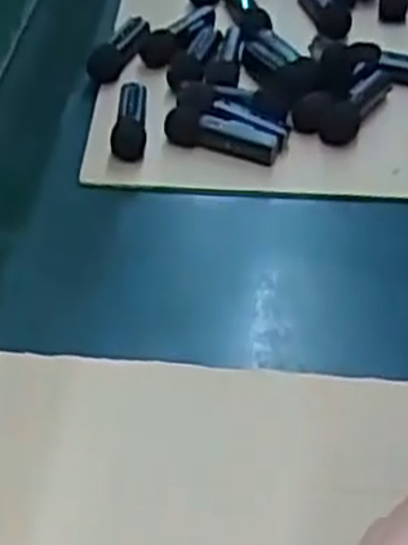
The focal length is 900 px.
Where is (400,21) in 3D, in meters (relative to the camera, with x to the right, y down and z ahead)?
(0.129, -0.162, 0.626)

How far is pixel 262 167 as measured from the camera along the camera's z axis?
501mm

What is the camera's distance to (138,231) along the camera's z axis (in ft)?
1.580

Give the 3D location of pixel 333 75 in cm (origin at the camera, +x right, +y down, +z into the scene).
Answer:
(7.4, -11.1, 53.9)

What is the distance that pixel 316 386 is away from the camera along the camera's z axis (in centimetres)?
39.3

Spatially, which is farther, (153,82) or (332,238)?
(153,82)

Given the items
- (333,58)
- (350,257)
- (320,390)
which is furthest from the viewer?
(333,58)

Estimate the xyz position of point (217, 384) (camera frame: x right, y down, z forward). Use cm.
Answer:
(0.6, 4.9, 39.3)

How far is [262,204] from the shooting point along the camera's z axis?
48.6cm

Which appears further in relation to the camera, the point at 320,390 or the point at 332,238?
the point at 332,238

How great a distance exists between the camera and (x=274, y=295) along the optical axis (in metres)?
0.443

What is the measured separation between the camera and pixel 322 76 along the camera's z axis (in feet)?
1.768

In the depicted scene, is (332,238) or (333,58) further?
(333,58)

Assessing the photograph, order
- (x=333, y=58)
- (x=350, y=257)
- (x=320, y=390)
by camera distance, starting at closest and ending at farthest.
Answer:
(x=320, y=390) → (x=350, y=257) → (x=333, y=58)

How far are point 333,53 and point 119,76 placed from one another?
0.131 metres

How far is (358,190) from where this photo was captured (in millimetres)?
493

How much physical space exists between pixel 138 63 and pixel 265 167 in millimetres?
128

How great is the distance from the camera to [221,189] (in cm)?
49.8

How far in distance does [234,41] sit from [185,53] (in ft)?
0.111

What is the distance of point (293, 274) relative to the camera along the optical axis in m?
0.448

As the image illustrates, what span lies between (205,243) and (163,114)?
0.098 meters

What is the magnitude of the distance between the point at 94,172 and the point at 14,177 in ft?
0.142

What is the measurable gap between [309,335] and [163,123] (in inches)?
6.63
